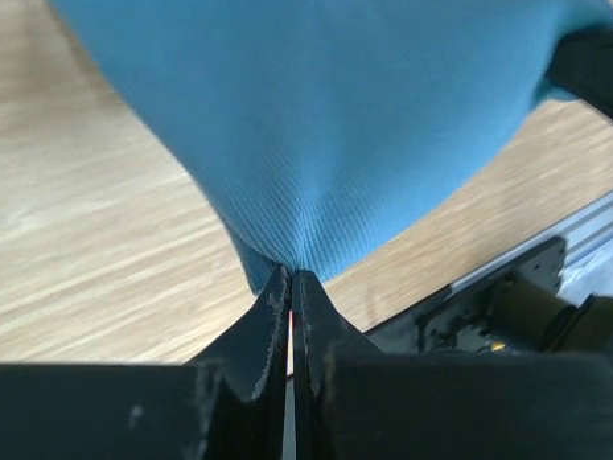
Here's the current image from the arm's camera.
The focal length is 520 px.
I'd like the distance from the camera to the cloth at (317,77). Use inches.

6.8

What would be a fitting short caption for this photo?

Gripper pinching a blue cloth

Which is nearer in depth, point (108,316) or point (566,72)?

point (566,72)

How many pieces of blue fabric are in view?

There is one piece of blue fabric.

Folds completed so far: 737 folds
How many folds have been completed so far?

So far, 737 folds have been completed.

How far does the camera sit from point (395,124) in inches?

6.4

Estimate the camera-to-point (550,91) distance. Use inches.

7.3

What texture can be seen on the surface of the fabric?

It has fine, thin ribbed lines running along it.

